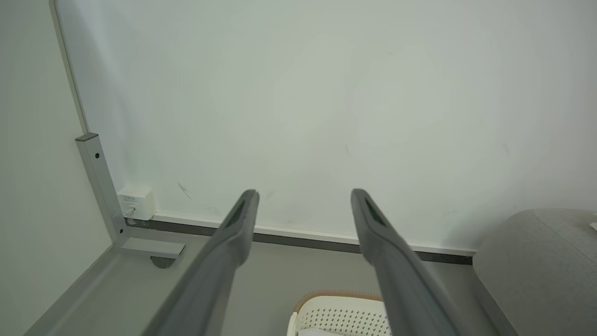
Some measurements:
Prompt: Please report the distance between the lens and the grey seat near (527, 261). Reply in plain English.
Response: Somewhere near 19.7 inches.

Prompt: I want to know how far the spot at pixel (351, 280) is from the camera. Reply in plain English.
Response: The camera is 27.5 inches from the spot at pixel (351, 280).

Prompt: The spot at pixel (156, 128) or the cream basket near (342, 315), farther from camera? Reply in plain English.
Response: The spot at pixel (156, 128) is further.

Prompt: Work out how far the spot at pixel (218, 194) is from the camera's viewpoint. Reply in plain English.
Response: It's 28.3 inches away.

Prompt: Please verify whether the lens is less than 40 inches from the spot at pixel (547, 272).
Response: yes

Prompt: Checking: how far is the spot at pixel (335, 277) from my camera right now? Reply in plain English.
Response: Depth: 27.7 inches.

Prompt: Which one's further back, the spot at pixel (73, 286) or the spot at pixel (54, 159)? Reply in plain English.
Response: It would be the spot at pixel (73, 286).

